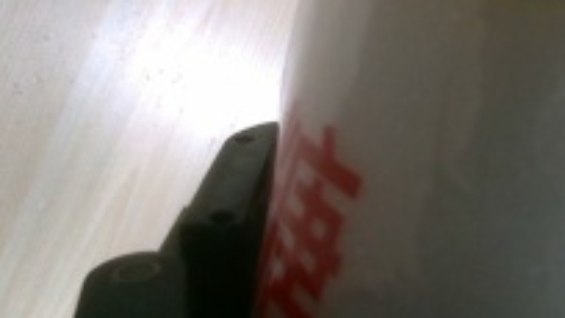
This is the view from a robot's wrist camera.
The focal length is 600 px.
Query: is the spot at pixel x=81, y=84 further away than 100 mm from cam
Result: Yes.
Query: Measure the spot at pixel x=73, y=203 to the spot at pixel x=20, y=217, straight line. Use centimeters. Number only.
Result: 3.0
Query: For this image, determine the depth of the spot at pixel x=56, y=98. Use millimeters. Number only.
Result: 234
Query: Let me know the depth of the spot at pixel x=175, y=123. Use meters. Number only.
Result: 0.317
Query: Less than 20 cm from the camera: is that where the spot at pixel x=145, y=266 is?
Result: Yes.
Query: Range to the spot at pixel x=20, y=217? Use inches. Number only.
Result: 9.5
